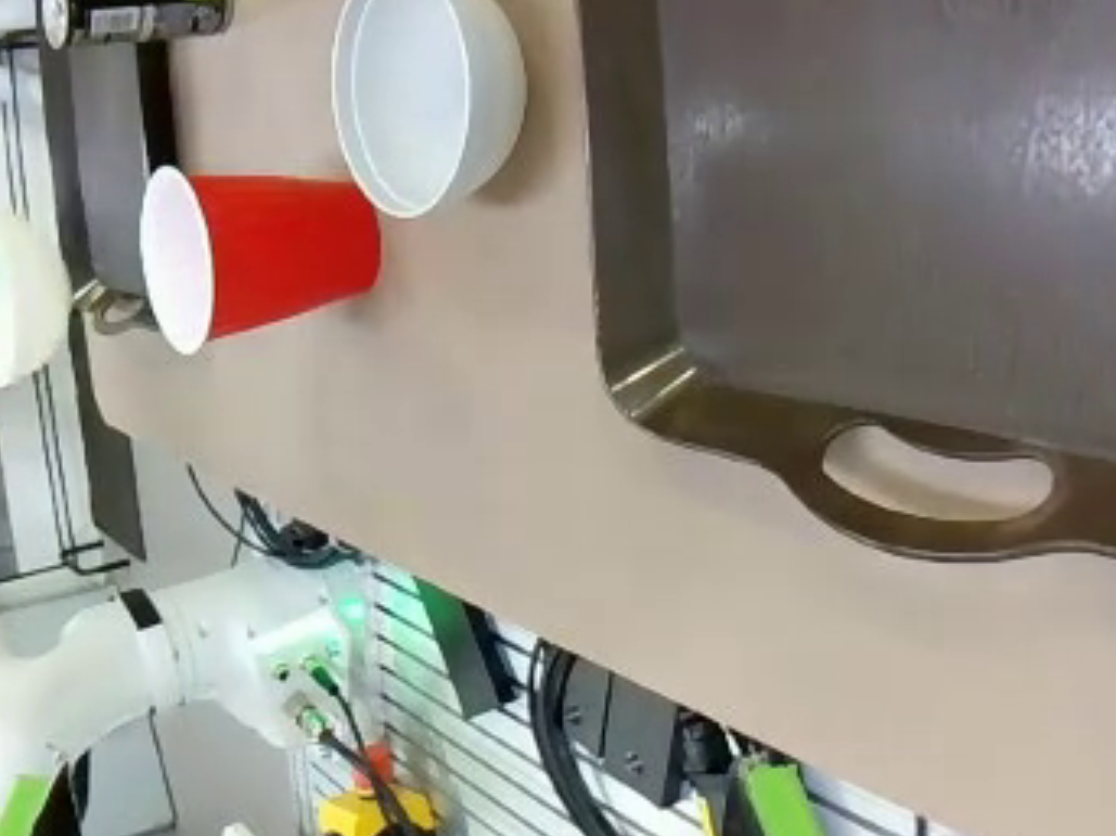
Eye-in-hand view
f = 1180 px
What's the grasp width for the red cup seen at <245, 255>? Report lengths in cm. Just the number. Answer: 7.7
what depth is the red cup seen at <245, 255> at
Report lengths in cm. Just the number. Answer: 57.0
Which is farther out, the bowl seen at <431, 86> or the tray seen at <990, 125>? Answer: bowl
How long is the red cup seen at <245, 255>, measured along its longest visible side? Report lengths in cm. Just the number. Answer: 13.0
